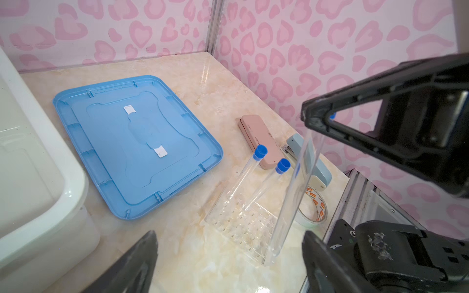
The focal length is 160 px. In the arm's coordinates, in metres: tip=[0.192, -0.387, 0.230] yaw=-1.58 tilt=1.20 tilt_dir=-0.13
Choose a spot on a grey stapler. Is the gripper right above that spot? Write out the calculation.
Grey stapler: pixel (321, 172)
Where the gripper would land: (184, 277)
Gap right in the picture ≈ 0.297 m
Gap up in the picture ≈ 0.197 m
Picture right, in the arm's axes = (cos(yaw), sin(yaw)) = (cos(-1.58), sin(-1.58)) = (-0.009, -1.000)
Picture up, in the arm's axes = (-sin(yaw), cos(yaw)) = (1.000, -0.009)
Move = gap right × picture right + gap up × picture up = 0.297 × (-0.009, -1.000) + 0.197 × (1.000, -0.009) = (0.194, -0.299) m
Target = tip + move = (0.192, -0.387) + (0.194, -0.299) = (0.386, -0.686) m
Distance to move = √(0.194² + (-0.299)²) = 0.356 m
Lined up (within 0.02 m)? 0.356 ≥ 0.02, so no
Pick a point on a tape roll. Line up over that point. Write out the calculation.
Tape roll: pixel (314, 210)
Where the gripper would land: (184, 277)
Gap right in the picture ≈ 0.289 m
Gap up in the picture ≈ 0.124 m
Picture right, in the arm's axes = (cos(yaw), sin(yaw)) = (cos(-1.58), sin(-1.58)) = (-0.009, -1.000)
Picture up, in the arm's axes = (-sin(yaw), cos(yaw)) = (1.000, -0.009)
Move = gap right × picture right + gap up × picture up = 0.289 × (-0.009, -1.000) + 0.124 × (1.000, -0.009) = (0.121, -0.290) m
Target = tip + move = (0.192, -0.387) + (0.121, -0.290) = (0.313, -0.677) m
Distance to move = √(0.121² + (-0.290)²) = 0.314 m
Lined up before the move (within 0.02 m)? 0.314 ≥ 0.02, so no
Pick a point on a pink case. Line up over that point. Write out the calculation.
Pink case: pixel (259, 139)
Where the gripper would land: (184, 277)
Gap right in the picture ≈ 0.147 m
Gap up in the picture ≈ 0.276 m
Picture right, in the arm's axes = (cos(yaw), sin(yaw)) = (cos(-1.58), sin(-1.58)) = (-0.009, -1.000)
Picture up, in the arm's axes = (-sin(yaw), cos(yaw)) = (1.000, -0.009)
Move = gap right × picture right + gap up × picture up = 0.147 × (-0.009, -1.000) + 0.276 × (1.000, -0.009) = (0.275, -0.149) m
Target = tip + move = (0.192, -0.387) + (0.275, -0.149) = (0.467, -0.536) m
Distance to move = √(0.275² + (-0.149)²) = 0.313 m
Lined up before the move (within 0.02 m)? 0.313 ≥ 0.02, so no
